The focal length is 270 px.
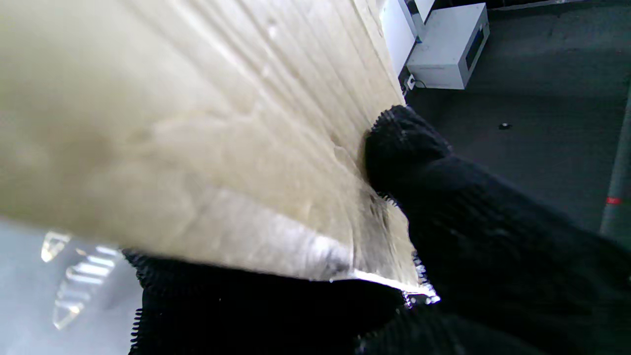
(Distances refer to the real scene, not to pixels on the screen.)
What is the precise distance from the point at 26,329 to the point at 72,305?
0.200ft

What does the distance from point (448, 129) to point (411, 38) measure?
708 mm

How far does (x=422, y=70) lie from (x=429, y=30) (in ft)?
0.94

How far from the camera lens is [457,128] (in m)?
1.99

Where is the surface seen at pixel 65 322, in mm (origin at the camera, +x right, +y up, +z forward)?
(-413, -239, 449)

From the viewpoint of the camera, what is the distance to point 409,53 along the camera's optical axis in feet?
6.34

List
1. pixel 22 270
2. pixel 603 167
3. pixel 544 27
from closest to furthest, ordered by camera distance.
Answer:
pixel 22 270 < pixel 603 167 < pixel 544 27

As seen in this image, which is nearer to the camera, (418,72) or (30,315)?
(30,315)

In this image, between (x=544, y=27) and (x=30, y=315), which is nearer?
(x=30, y=315)

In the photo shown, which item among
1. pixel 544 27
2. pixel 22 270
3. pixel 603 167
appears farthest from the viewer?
pixel 544 27

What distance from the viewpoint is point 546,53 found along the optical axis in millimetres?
1767

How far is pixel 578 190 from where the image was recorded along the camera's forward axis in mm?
1480

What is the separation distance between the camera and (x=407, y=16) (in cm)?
171.0

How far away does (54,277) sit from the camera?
43.0 centimetres

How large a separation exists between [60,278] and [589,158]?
89.57 inches

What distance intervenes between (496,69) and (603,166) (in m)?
0.91

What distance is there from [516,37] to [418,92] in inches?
28.36

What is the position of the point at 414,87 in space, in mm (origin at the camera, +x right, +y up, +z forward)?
(848, 756, 2161)

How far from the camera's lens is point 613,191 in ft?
4.59

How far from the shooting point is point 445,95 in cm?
207.7

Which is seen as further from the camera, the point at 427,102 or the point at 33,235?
the point at 427,102

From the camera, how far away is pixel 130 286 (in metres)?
0.51

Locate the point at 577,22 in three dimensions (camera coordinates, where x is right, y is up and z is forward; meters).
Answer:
(1.736, 1.027, 1.703)
